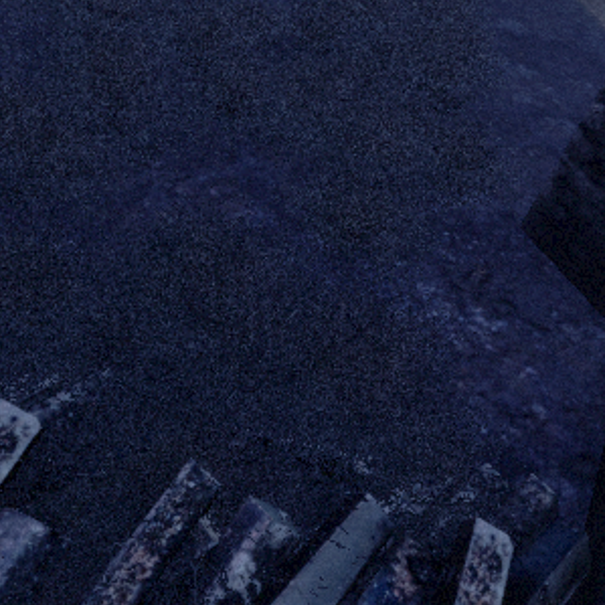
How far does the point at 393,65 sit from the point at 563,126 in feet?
7.34

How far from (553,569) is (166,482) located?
5.84ft

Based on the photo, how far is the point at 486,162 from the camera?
547 cm

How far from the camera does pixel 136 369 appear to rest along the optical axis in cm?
350

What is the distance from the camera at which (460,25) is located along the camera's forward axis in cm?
719

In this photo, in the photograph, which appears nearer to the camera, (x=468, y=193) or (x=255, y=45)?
(x=468, y=193)

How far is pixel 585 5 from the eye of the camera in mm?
10216

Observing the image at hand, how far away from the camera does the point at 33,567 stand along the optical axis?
2.53 m

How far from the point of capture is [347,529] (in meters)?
2.87

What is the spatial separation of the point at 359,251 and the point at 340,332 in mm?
1353

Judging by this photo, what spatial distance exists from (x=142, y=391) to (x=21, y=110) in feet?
8.10

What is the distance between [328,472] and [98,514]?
1028mm

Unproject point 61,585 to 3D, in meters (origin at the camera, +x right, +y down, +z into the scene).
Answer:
(-0.84, 1.01, 2.70)

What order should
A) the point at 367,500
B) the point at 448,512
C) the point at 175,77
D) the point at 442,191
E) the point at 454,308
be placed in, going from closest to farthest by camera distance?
1. the point at 367,500
2. the point at 448,512
3. the point at 454,308
4. the point at 442,191
5. the point at 175,77

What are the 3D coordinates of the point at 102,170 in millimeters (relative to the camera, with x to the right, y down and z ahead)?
(-1358, -946, 4734)

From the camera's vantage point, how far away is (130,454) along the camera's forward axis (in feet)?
9.79

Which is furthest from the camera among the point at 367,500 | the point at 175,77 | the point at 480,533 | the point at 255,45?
the point at 255,45

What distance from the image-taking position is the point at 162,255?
146 inches

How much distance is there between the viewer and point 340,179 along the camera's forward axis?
4682mm

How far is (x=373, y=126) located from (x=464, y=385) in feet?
7.52

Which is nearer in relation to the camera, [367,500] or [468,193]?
[367,500]

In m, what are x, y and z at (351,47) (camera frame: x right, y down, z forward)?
(0.51, -2.65, 6.44)

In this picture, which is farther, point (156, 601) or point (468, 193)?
point (468, 193)
